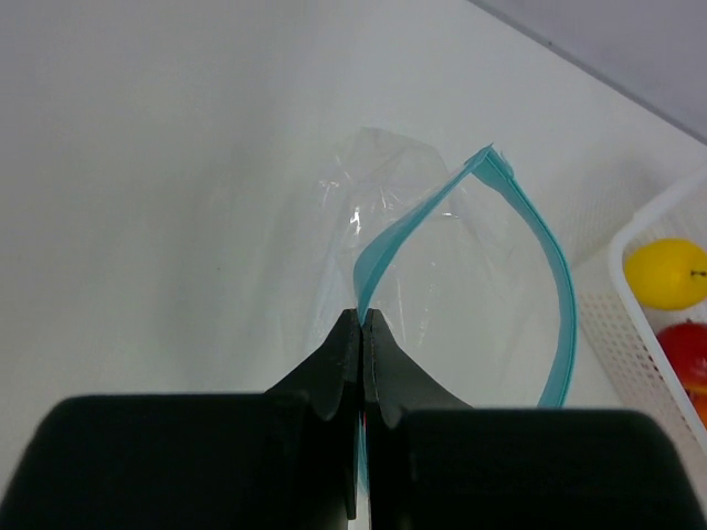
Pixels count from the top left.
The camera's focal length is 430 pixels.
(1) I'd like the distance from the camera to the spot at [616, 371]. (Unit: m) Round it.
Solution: Its depth is about 0.45 m.
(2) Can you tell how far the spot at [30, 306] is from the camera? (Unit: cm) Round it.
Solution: I'd say 31 cm.
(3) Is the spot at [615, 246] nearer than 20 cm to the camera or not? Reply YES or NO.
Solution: NO
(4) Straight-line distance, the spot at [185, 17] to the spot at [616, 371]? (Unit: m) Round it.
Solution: I'd say 0.55 m.
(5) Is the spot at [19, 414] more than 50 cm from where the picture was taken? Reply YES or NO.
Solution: NO
